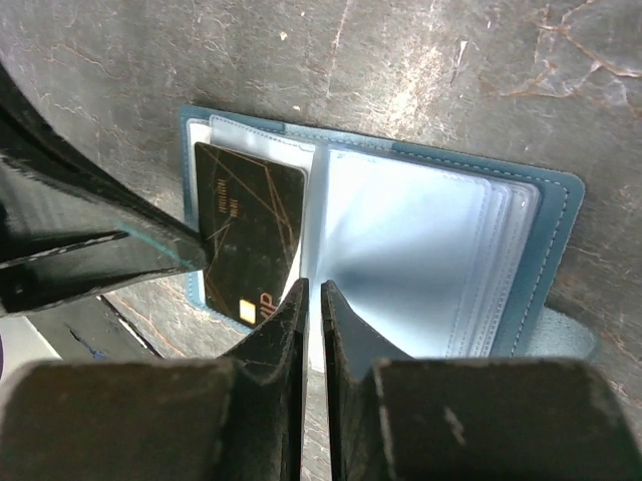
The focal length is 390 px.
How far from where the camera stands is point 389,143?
0.136 m

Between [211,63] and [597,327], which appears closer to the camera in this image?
[597,327]

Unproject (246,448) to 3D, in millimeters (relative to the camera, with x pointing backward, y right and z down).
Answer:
(-40, -7, 21)

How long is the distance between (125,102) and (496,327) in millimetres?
205

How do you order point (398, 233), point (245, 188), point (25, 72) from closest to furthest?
point (398, 233) → point (245, 188) → point (25, 72)

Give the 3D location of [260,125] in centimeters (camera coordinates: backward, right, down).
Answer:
(-16.1, -2.4, -4.8)

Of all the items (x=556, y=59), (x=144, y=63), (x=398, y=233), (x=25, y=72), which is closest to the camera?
(x=556, y=59)

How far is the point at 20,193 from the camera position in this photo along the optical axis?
0.474 ft

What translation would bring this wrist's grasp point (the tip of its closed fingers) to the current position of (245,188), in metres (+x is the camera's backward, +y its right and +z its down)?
(-0.008, -0.028, -0.039)

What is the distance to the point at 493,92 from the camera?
0.115 m

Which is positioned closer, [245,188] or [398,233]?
[398,233]

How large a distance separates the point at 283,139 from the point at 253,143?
14 millimetres

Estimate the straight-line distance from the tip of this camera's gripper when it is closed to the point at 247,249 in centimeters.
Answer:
3.7

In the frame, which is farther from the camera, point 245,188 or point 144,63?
point 144,63

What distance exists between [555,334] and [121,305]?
0.864ft

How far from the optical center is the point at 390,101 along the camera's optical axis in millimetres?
131

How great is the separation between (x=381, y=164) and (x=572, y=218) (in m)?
0.058

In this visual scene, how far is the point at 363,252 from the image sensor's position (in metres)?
0.141

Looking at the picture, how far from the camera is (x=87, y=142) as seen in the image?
23.6 centimetres

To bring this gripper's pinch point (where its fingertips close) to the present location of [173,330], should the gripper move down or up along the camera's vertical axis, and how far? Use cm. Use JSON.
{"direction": "down", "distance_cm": 3.9}

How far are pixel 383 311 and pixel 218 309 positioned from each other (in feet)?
0.294

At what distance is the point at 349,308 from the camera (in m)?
0.114

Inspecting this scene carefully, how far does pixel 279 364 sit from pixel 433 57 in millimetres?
102

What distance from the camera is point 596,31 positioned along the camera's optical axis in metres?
0.098

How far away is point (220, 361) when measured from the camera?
0.035 metres

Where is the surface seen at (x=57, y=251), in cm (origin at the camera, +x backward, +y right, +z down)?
(-15.5, -10.4, 0.4)

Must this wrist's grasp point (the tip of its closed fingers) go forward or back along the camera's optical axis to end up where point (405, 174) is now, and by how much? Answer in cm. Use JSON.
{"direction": "back", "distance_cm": 2.4}
